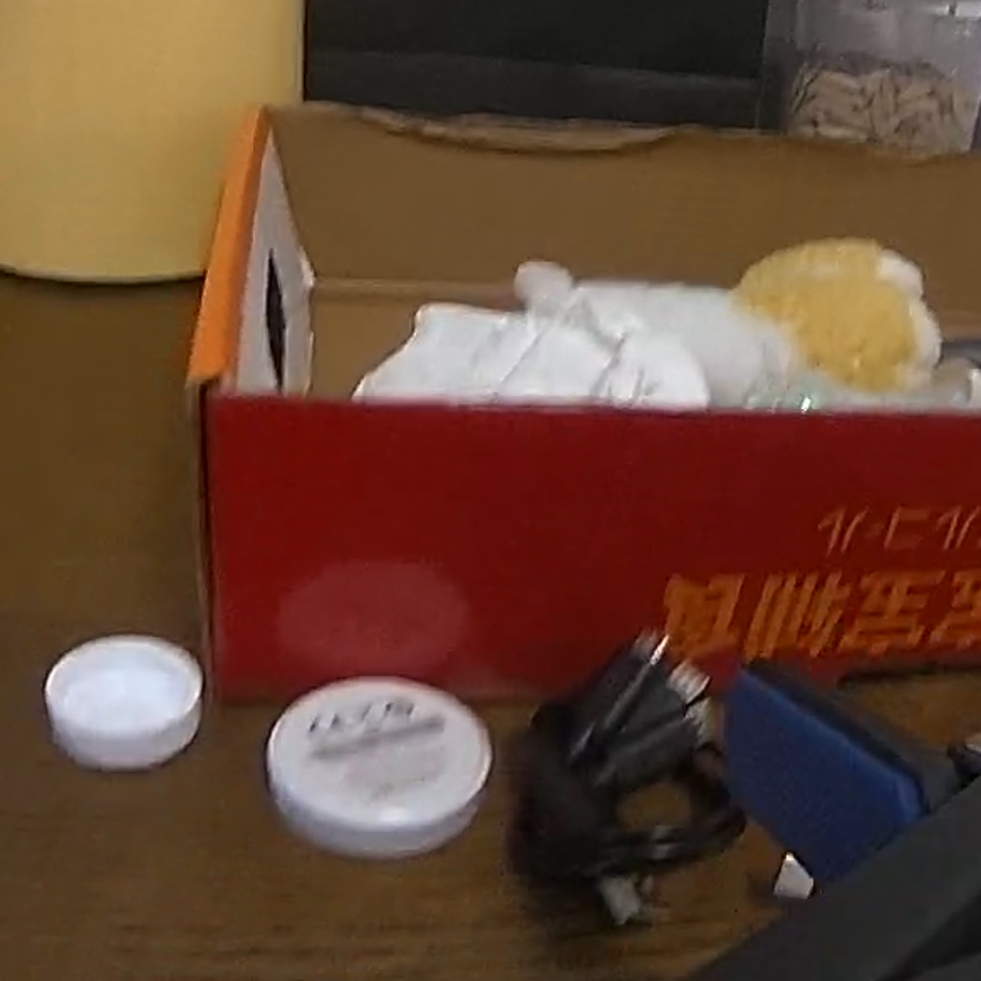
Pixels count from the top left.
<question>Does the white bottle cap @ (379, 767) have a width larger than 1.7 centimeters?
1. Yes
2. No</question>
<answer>1</answer>
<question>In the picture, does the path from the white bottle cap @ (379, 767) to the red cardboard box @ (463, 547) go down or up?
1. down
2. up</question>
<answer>2</answer>
